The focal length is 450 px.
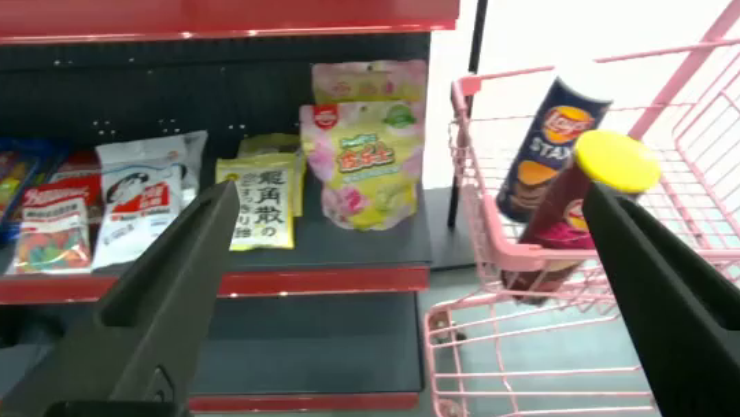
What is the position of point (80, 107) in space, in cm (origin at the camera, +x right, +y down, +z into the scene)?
(-50.2, -17.5, 78.8)

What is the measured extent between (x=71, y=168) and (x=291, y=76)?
0.428 m

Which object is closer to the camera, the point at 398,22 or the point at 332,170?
the point at 398,22

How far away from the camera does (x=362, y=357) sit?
3.158 feet

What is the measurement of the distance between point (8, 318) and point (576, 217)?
1196 mm

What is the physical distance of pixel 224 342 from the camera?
99.8cm

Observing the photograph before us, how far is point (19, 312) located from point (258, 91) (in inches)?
31.87

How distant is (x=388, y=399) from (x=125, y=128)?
2.408 feet

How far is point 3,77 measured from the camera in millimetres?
744

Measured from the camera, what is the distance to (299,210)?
28.56 inches

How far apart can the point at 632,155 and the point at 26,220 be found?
0.817m

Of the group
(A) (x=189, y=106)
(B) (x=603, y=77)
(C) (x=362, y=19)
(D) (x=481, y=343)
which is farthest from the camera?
(D) (x=481, y=343)

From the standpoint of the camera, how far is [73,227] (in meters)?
0.689

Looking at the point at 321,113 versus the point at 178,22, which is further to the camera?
the point at 321,113

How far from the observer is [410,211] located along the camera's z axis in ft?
2.341

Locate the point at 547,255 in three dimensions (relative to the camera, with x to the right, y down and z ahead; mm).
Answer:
(164, 44, 414)

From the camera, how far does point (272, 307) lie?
1.046 m

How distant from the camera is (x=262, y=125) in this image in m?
0.821

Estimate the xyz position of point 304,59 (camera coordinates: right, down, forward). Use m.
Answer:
(-0.102, -0.237, 0.722)

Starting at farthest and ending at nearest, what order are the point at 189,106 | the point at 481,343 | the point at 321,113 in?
the point at 481,343
the point at 189,106
the point at 321,113

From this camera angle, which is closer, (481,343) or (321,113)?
(321,113)

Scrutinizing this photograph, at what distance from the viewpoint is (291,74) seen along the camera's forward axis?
744 mm

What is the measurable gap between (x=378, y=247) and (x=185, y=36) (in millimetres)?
410
